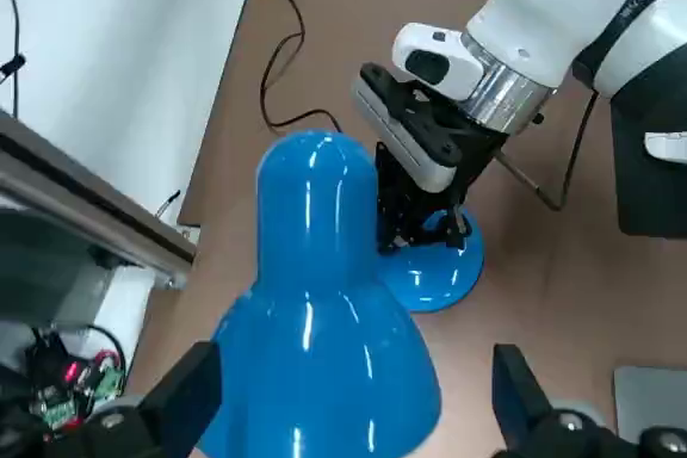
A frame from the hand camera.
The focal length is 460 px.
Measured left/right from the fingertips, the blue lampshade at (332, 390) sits 0.9 cm left.
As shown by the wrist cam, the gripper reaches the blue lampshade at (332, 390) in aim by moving down.
